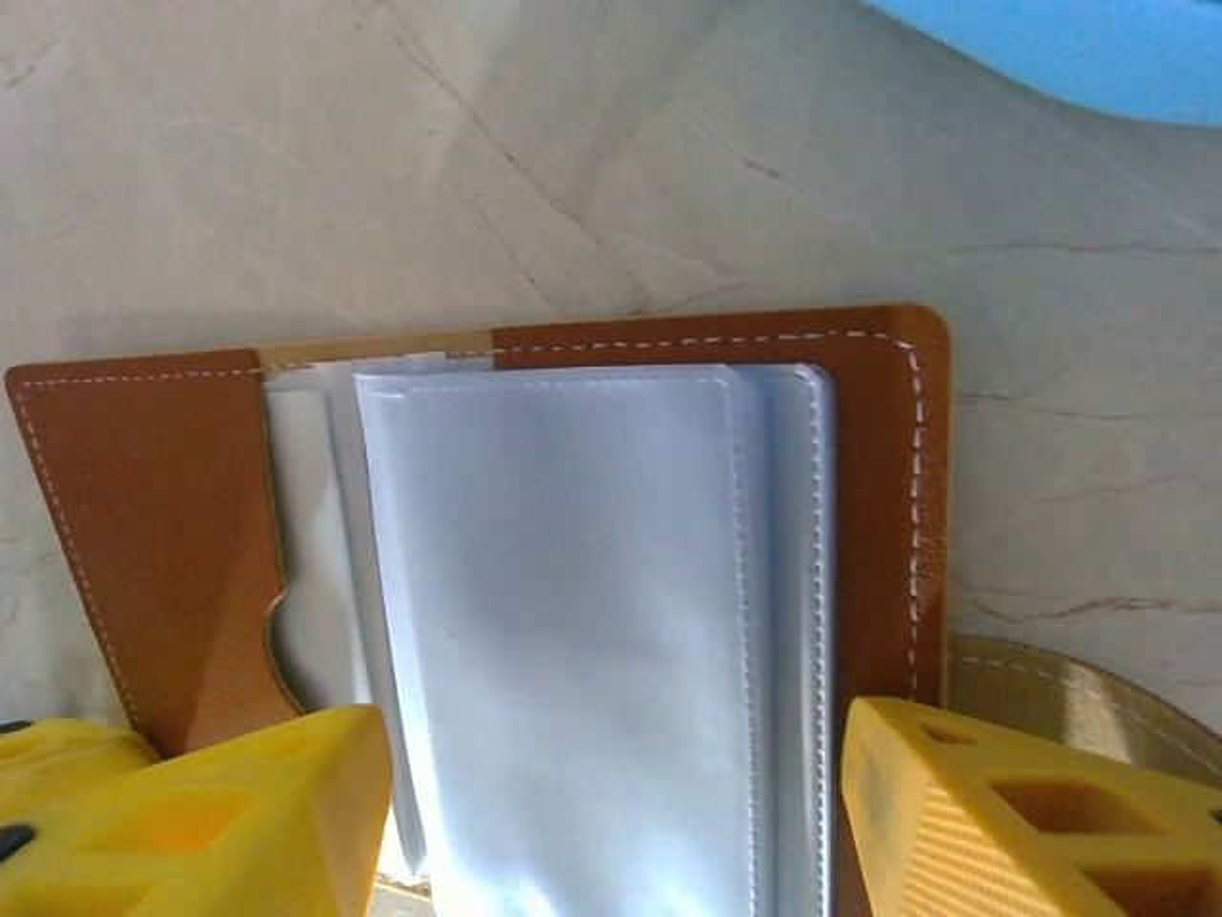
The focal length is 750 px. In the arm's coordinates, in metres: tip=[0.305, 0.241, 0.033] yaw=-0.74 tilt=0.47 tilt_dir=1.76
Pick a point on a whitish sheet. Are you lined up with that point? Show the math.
Whitish sheet: at (306, 553)
Spot straight below the gripper: (638, 709)
Gap right in the picture ≈ -0.059 m
Gap up in the picture ≈ 0.015 m
Picture right, in the arm's axes = (cos(yaw), sin(yaw)) = (cos(-0.74), sin(-0.74)) = (0.738, -0.674)
Picture up, in the arm's axes = (-sin(yaw), cos(yaw)) = (0.674, 0.738)
Move = gap right × picture right + gap up × picture up = -0.059 × (0.738, -0.674) + 0.015 × (0.674, 0.738) = (-0.033, 0.051) m
Goal = tip + move = (0.305, 0.241) + (-0.033, 0.051) = (0.272, 0.292) m
Distance to move = √((-0.033)² + 0.051²) = 0.061 m
Lined up (within 0.02 m)? 0.061 ≥ 0.02, so no
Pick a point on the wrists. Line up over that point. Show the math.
Wrists: at (1091, 39)
Spot straight below the gripper: (638, 709)
Gap right in the picture ≈ 0.045 m
Gap up in the picture ≈ 0.078 m
Picture right, in the arm's axes = (cos(yaw), sin(yaw)) = (cos(-0.74), sin(-0.74)) = (0.738, -0.674)
Picture up, in the arm's axes = (-sin(yaw), cos(yaw)) = (0.674, 0.738)
Move = gap right × picture right + gap up × picture up = 0.045 × (0.738, -0.674) + 0.078 × (0.674, 0.738) = (0.086, 0.027) m
Goal = tip + move = (0.305, 0.241) + (0.086, 0.027) = (0.391, 0.268) m
Distance to move = √(0.086² + 0.027²) = 0.090 m
Lined up to begin with (within 0.02 m)? 0.090 ≥ 0.02, so no
